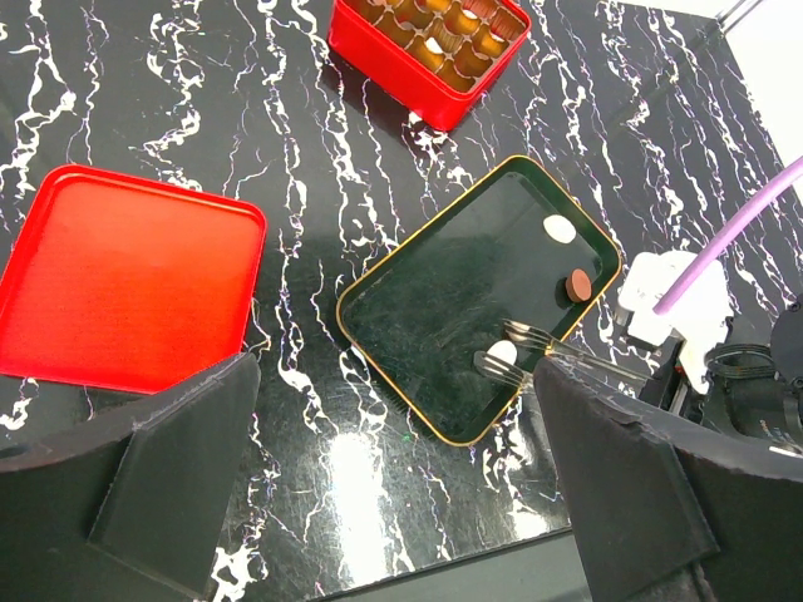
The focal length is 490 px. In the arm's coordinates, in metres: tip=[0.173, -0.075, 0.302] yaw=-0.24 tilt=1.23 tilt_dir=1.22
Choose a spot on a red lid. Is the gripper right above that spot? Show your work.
Red lid: at (129, 279)
Going straight down, the gripper lands at: (297, 441)
Error right in the image ≈ -0.152 m
Error up in the image ≈ 0.129 m
Image right, in the arm's axes = (cos(yaw), sin(yaw)) = (cos(-0.24), sin(-0.24)) = (0.971, -0.238)
Image up, in the arm's axes = (-sin(yaw), cos(yaw)) = (0.238, 0.971)
Move = error right × image right + error up × image up = -0.152 × (0.971, -0.238) + 0.129 × (0.238, 0.971) = (-0.117, 0.161) m
Goal = tip + move = (0.173, -0.075) + (-0.117, 0.161) = (0.056, 0.086) m
Length of the move = √((-0.117)² + 0.161²) = 0.199 m
Lined up (within 0.02 m)? 0.199 ≥ 0.02, so no
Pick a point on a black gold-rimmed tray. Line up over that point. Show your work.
Black gold-rimmed tray: at (483, 264)
Going straight down, the gripper lands at: (297, 441)
Error right in the image ≈ 0.181 m
Error up in the image ≈ 0.189 m
Image right, in the arm's axes = (cos(yaw), sin(yaw)) = (cos(-0.24), sin(-0.24)) = (0.971, -0.238)
Image up, in the arm's axes = (-sin(yaw), cos(yaw)) = (0.238, 0.971)
Move = error right × image right + error up × image up = 0.181 × (0.971, -0.238) + 0.189 × (0.238, 0.971) = (0.221, 0.140) m
Goal = tip + move = (0.173, -0.075) + (0.221, 0.140) = (0.394, 0.065) m
Length of the move = √(0.221² + 0.140²) = 0.262 m
Lined up to begin with (within 0.02 m)? 0.262 ≥ 0.02, so no
